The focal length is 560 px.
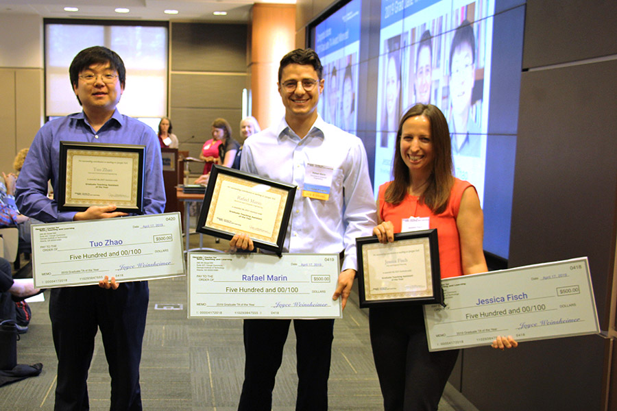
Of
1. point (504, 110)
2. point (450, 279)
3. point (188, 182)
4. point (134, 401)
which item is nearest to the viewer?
point (450, 279)

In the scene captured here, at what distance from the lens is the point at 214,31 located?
1238 cm

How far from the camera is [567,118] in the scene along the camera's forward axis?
217 cm

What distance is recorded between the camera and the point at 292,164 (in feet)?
6.35

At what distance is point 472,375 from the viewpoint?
9.54 feet

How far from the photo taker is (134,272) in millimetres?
1913

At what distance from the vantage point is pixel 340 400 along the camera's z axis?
308 cm

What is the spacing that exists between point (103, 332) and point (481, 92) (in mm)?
2167

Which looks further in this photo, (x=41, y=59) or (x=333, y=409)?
(x=41, y=59)

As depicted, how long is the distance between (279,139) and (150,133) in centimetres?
49

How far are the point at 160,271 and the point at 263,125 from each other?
8.50 m

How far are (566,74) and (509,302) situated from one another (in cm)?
101

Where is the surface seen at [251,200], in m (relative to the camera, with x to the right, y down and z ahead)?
(-0.18, -0.02, 1.79)

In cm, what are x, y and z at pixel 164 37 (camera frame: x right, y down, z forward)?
(-324, -378, 1260)

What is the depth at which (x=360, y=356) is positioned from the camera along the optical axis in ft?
12.4

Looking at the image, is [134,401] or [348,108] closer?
[134,401]

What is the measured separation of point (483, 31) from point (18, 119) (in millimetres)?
11910

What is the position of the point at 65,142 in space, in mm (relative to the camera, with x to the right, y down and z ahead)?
(-806, -210, 1859)

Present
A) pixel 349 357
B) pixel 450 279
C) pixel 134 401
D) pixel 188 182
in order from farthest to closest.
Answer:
pixel 188 182, pixel 349 357, pixel 134 401, pixel 450 279

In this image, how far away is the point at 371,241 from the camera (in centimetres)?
177

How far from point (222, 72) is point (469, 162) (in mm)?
10136

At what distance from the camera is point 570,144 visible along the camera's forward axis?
216 cm
